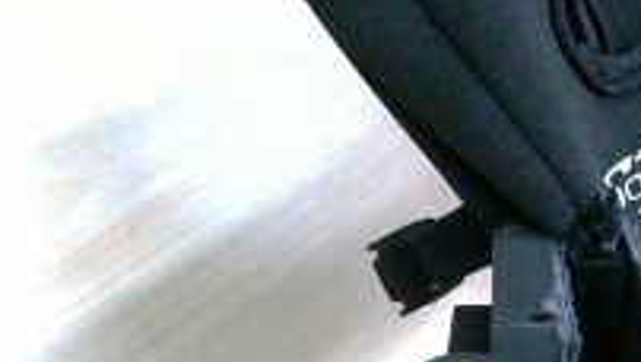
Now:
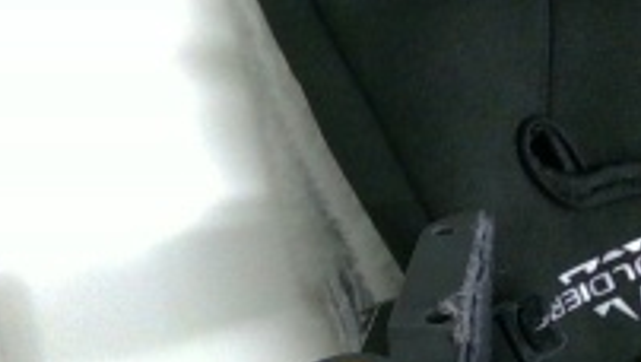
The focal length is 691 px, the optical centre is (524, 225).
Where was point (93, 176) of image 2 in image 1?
out of view
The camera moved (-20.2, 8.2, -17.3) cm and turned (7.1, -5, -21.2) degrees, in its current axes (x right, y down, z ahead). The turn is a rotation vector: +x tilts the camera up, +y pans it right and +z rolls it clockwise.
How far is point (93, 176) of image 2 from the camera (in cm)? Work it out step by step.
Same point in image 1: out of view, so can't triangulate
Depth ≈ 17.2 cm
